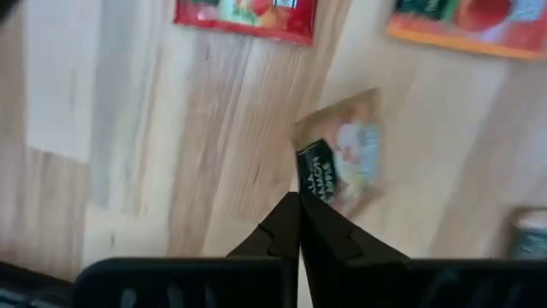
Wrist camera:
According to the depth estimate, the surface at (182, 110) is 17.3 centimeters from the camera.
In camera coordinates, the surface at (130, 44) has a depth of 16.3 centimeters.
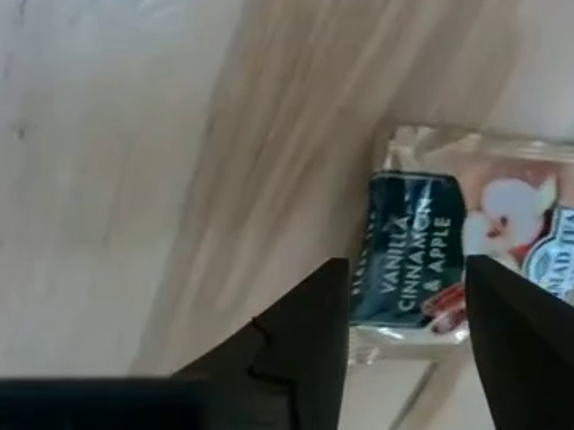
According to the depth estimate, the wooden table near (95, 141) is 11.7 centimeters from the camera.
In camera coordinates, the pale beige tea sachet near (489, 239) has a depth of 13.5 centimeters.
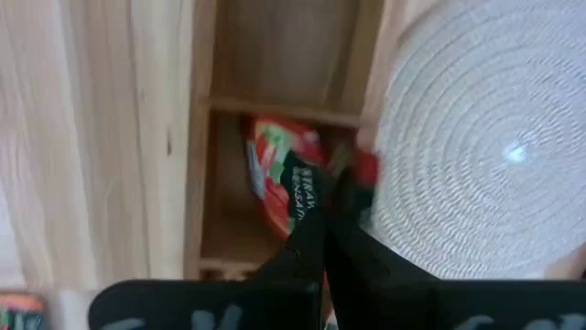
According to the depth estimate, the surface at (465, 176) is 18.5 centimeters from the camera.
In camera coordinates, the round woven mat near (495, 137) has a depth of 17.8 centimeters.
